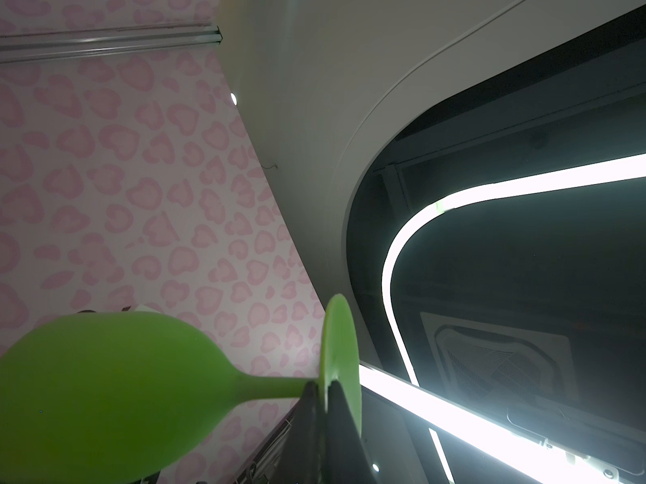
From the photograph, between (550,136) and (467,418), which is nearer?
(467,418)

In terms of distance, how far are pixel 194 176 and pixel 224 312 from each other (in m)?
0.348

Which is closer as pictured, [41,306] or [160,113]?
[41,306]

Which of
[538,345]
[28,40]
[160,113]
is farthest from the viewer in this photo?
[538,345]

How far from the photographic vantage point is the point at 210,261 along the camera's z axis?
725 millimetres

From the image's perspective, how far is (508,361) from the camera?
1.942 metres

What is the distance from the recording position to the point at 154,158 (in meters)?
0.644

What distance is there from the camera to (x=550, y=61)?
4.608 ft

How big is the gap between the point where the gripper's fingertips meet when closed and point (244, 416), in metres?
0.814

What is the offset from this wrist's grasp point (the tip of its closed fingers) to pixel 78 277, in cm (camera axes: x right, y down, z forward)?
(-50.6, 1.7, 46.3)

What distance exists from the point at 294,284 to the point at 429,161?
1700 millimetres

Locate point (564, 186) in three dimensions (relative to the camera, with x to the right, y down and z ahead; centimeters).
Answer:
(107.4, -23.3, 121.3)

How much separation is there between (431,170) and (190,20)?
1.900 meters

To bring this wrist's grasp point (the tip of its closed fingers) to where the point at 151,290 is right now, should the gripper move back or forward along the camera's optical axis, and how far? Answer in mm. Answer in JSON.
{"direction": "forward", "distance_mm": 544}

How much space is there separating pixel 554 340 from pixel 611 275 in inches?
18.21

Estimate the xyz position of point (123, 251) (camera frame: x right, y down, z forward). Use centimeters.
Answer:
(-44.9, 2.0, 60.5)

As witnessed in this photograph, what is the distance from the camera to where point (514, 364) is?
1.919 meters

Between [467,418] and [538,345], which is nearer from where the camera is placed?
[467,418]

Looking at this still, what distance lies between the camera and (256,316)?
802 mm

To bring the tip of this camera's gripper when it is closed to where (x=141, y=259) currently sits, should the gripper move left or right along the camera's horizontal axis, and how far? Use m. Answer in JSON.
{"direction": "left", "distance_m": 0.420}

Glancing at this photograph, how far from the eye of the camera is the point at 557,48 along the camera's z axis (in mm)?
1114

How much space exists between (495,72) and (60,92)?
1517mm

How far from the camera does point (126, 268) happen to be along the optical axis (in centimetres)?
60.8

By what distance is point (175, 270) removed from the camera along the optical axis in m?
0.671

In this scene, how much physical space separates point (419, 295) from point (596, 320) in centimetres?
106.6

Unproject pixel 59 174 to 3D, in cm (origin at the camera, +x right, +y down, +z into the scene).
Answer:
(-53.0, -12.9, 53.9)

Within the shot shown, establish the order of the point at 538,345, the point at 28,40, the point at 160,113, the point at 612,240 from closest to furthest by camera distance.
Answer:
the point at 28,40, the point at 160,113, the point at 612,240, the point at 538,345
